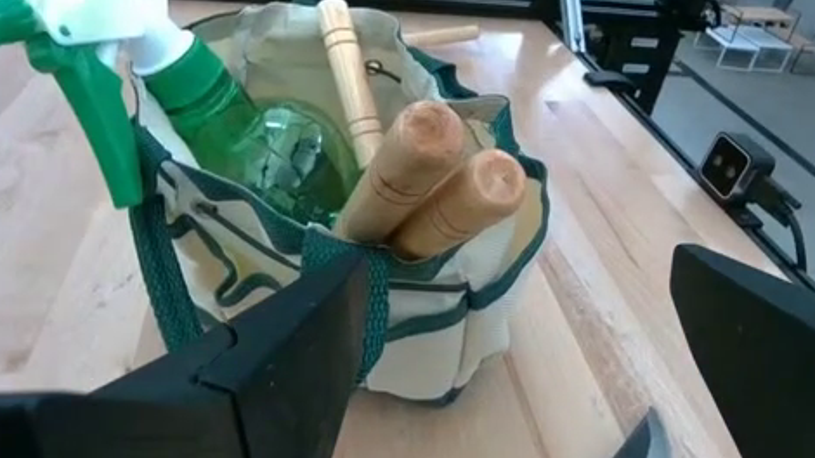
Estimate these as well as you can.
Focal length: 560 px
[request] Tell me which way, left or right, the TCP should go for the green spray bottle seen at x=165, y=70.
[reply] Should be left.
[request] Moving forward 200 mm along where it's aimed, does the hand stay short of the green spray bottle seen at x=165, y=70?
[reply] Nope.
